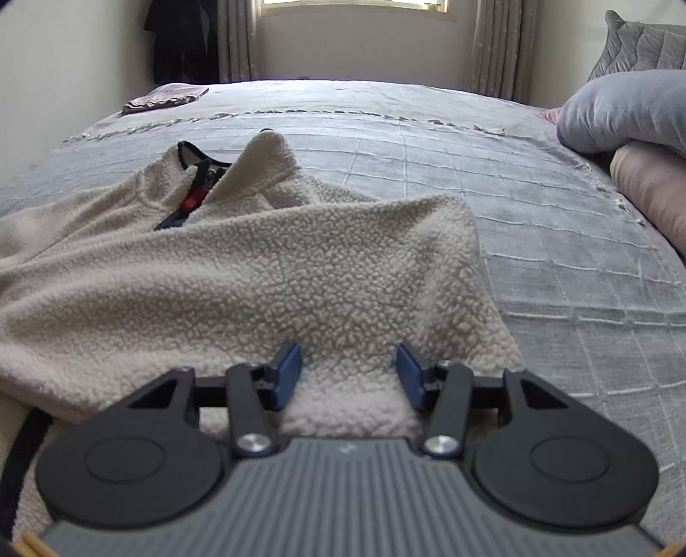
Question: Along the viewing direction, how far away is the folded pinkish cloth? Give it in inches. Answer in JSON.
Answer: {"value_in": 35.8}

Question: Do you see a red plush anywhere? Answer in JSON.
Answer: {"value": false}

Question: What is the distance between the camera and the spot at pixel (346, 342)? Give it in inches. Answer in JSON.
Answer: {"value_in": 5.7}

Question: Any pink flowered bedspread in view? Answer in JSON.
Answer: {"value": false}

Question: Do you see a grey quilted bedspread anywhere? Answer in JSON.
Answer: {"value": true}

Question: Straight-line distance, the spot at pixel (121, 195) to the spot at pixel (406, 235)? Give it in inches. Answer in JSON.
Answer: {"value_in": 12.9}

